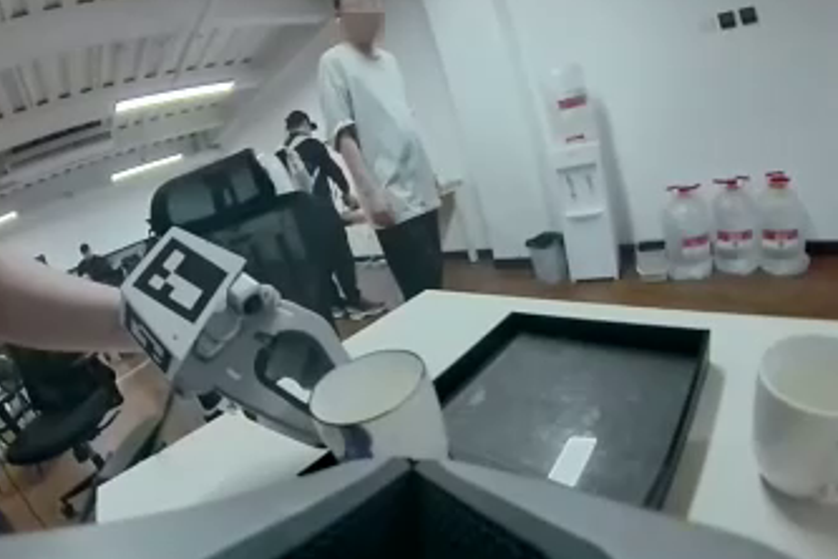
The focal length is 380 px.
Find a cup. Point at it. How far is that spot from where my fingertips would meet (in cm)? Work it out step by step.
Where the fingertips would meet: pixel (392, 454), depth ≈ 10.7 cm
Cup: pixel (378, 409), depth ≈ 20.1 cm
Forward = object depth − fingertip depth = 20.1 − 10.7 = 9.4 cm
Right of the fingertips ≈ -1.3 cm
Down from the fingertips ≈ 2.0 cm
Total distance = √(forward² + right² + down²) = √(9.4² + (-1.3)² + 2.0²) = 9.7 cm
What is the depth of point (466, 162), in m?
3.29
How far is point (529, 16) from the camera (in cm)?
233.6
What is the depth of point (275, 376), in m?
0.30
